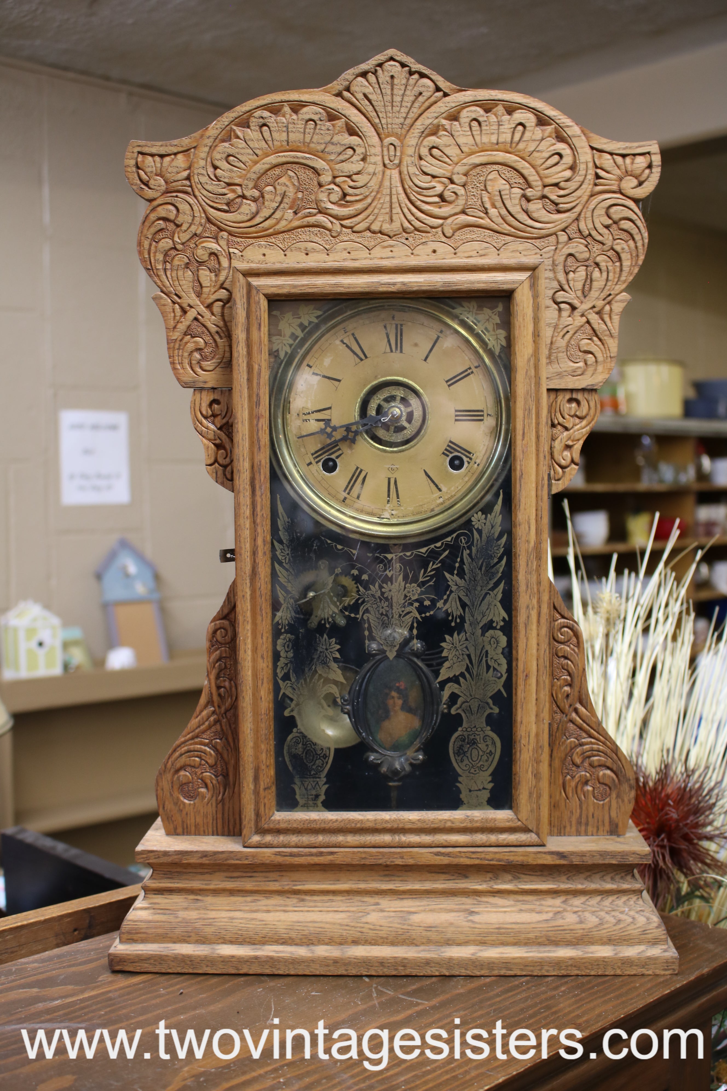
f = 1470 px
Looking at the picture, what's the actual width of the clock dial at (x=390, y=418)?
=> 15.3 cm
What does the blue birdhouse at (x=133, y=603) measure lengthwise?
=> 19.4 cm
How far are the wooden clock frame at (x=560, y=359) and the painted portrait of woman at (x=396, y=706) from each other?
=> 24.7 cm
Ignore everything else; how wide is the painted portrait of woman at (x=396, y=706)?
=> 3.4 cm
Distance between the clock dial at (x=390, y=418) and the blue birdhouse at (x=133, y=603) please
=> 134.8 cm
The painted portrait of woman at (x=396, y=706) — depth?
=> 94.8 cm
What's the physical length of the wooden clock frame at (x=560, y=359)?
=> 57.9 cm
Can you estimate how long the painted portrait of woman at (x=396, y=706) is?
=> 5.8 cm
